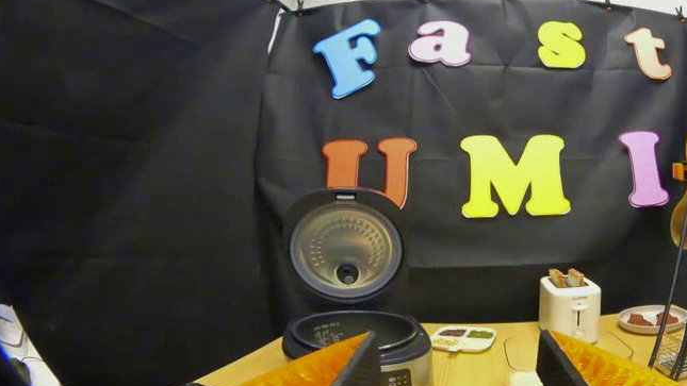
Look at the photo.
Say how far the rice cooker @ column 404, row 382 is from the point at column 540, row 181.
A: 1.511 m
B: 0.779 m
=> B: 0.779 m
How far is the point at column 389, row 68 located from the toaster @ column 569, row 308?
A: 0.984 m
B: 4.672 m
C: 10.184 m
D: 2.144 m
=> A: 0.984 m
Camera-to-toaster @ column 569, row 308 range?
A: 0.528 m
B: 0.748 m
=> A: 0.528 m
How much depth separates the rice cooker @ column 404, row 382 from the point at column 199, row 190?
A: 0.311 m
B: 0.589 m
=> B: 0.589 m
